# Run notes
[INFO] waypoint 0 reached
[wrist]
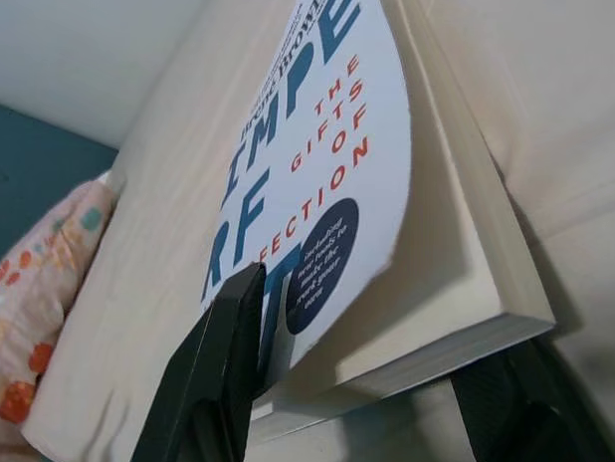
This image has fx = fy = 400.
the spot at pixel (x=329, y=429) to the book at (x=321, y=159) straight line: 3.2 in
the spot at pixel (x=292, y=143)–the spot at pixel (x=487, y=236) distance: 3.9 in
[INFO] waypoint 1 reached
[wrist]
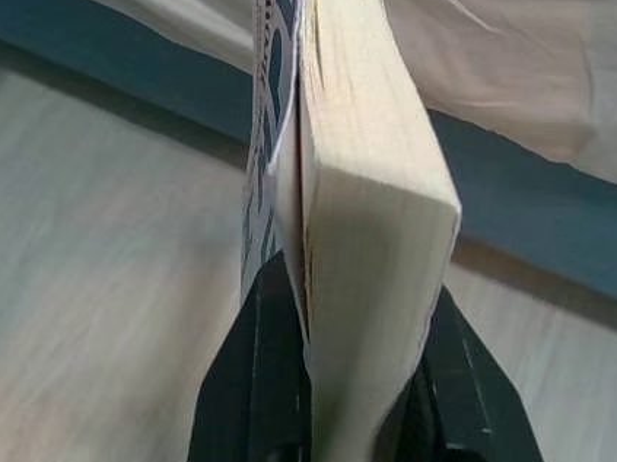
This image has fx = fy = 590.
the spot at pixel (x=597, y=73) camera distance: 15.0 in
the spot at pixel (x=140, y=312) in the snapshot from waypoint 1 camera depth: 28.2 in
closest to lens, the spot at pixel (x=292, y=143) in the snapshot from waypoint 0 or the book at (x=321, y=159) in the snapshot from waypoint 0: The book at (x=321, y=159) in the snapshot from waypoint 0
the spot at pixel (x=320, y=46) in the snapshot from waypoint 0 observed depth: 6.5 in
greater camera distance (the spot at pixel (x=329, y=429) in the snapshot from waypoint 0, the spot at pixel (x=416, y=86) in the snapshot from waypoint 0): The spot at pixel (x=329, y=429) in the snapshot from waypoint 0
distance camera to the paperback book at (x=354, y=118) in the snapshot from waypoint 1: 2.8 in
